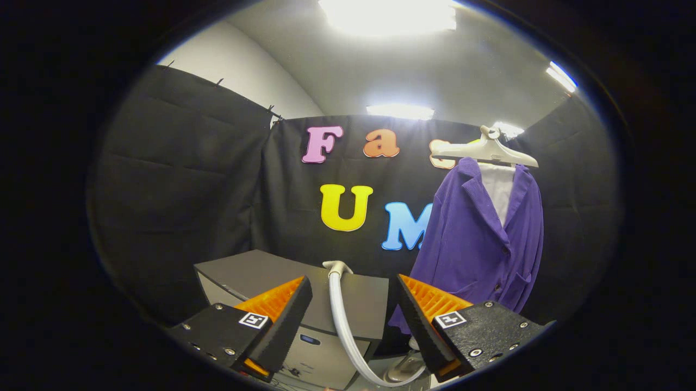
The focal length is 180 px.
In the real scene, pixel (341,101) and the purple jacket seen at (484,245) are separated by 287 centimetres, point to point.
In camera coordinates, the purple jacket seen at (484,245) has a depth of 34 centimetres.
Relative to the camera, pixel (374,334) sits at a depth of 23 centimetres.
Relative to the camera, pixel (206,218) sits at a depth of 74 centimetres.
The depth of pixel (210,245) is 75 centimetres.
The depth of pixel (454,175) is 41 centimetres.
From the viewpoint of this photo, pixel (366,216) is 100 centimetres away.
